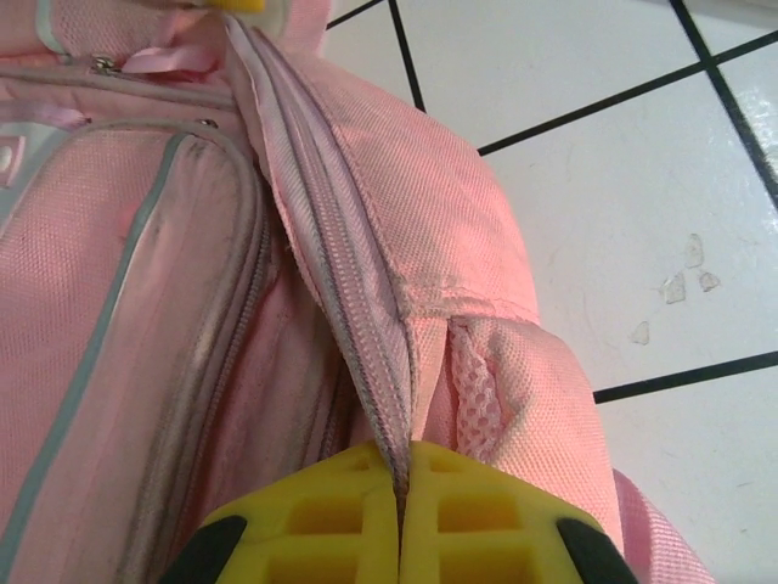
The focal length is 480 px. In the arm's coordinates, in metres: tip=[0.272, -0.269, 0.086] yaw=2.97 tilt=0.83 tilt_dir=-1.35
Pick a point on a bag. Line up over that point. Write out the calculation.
Bag: at (265, 270)
Where the gripper would land: (482, 456)
Offset right in the picture ≈ -0.054 m
Offset up in the picture ≈ 0.058 m
Picture right, in the arm's axes = (cos(yaw), sin(yaw)) = (cos(2.97), sin(2.97)) = (-0.985, 0.171)
Picture up, in the arm's axes = (-sin(yaw), cos(yaw)) = (-0.171, -0.985)
Move = offset right × picture right + offset up × picture up = -0.054 × (-0.985, 0.171) + 0.058 × (-0.171, -0.985) = (0.043, -0.066) m
New position = tip + move = (0.272, -0.269) + (0.043, -0.066) = (0.315, -0.335) m
Distance to move = √(0.043² + (-0.066)²) = 0.079 m
Lined up to begin with (within 0.02 m)? 0.079 ≥ 0.02, so no
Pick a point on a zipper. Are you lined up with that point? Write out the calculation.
Zipper: at (320, 189)
Where the gripper would land: (482, 456)
Offset right in the picture ≈ -0.016 m
Offset up in the picture ≈ 0.062 m
Picture right, in the arm's axes = (cos(yaw), sin(yaw)) = (cos(2.97), sin(2.97)) = (-0.985, 0.171)
Picture up, in the arm's axes = (-sin(yaw), cos(yaw)) = (-0.171, -0.985)
Move = offset right × picture right + offset up × picture up = -0.016 × (-0.985, 0.171) + 0.062 × (-0.171, -0.985) = (0.005, -0.064) m
New position = tip + move = (0.272, -0.269) + (0.005, -0.064) = (0.277, -0.333) m
Distance to move = √(0.005² + (-0.064)²) = 0.064 m
Lined up (within 0.02 m)? 0.064 ≥ 0.02, so no
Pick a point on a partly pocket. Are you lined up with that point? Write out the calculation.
Partly pocket: at (123, 316)
Where the gripper would land: (482, 456)
Offset right in the picture ≈ -0.104 m
Offset up in the picture ≈ 0.046 m
Picture right, in the arm's axes = (cos(yaw), sin(yaw)) = (cos(2.97), sin(2.97)) = (-0.985, 0.171)
Picture up, in the arm's axes = (-sin(yaw), cos(yaw)) = (-0.171, -0.985)
Move = offset right × picture right + offset up × picture up = -0.104 × (-0.985, 0.171) + 0.046 × (-0.171, -0.985) = (0.095, -0.063) m
New position = tip + move = (0.272, -0.269) + (0.095, -0.063) = (0.367, -0.332) m
Distance to move = √(0.095² + (-0.063)²) = 0.114 m
Lined up (within 0.02 m)? 0.114 ≥ 0.02, so no
